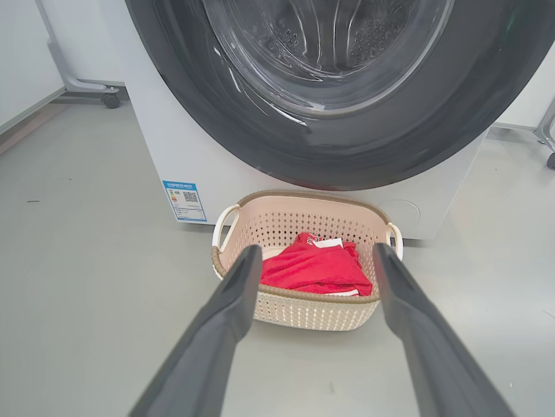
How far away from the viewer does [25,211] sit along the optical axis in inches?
26.54

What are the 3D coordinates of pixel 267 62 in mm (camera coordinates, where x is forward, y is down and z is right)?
(425, -213, -12)

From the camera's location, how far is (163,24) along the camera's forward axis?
0.38 metres

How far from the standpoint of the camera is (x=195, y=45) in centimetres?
40.4

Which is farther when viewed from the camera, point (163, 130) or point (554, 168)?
point (554, 168)

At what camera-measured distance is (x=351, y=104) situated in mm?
410

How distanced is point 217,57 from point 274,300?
35.0 cm

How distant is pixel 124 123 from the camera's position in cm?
99.6

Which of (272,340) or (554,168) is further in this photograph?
(554,168)

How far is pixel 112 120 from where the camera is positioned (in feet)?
3.33

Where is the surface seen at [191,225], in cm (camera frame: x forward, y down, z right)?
(66.4, 3.8, -18.9)

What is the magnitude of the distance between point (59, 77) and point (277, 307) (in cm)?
118.9

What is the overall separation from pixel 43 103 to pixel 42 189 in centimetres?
48.9

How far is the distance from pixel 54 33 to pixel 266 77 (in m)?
1.00

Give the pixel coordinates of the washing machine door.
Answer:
(405,133)

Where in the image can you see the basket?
(314, 313)

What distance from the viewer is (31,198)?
2.324 ft

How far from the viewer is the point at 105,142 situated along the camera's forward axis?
0.91 meters

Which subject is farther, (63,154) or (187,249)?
(63,154)
